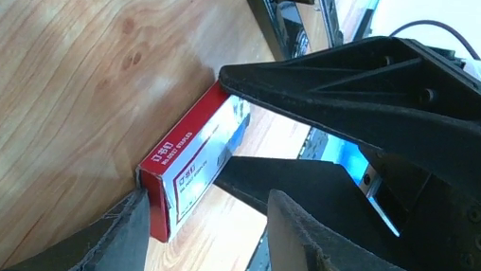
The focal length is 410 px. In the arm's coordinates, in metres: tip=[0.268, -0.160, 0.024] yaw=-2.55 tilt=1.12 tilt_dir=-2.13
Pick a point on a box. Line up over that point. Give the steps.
Box: at (179, 169)
Where the gripper would land: (179, 187)
Error right in the image: about 0.001 m
Error up in the image: about 0.008 m
Image right, in the arm's axes = (cos(yaw), sin(yaw)) = (cos(-2.55), sin(-2.55)) = (-0.830, -0.558)
Image up, in the arm's axes = (-sin(yaw), cos(yaw)) = (0.558, -0.830)
Move = error right * image right + error up * image up = 0.001 * (-0.830, -0.558) + 0.008 * (0.558, -0.830) = (0.004, -0.007) m
Goal = tip + move = (0.268, -0.160) + (0.004, -0.007) = (0.272, -0.167) m
Distance to move = sqrt(0.004^2 + (-0.007)^2) = 0.008 m
Lined up already (within 0.02 m)? 0.008 < 0.02, so yes
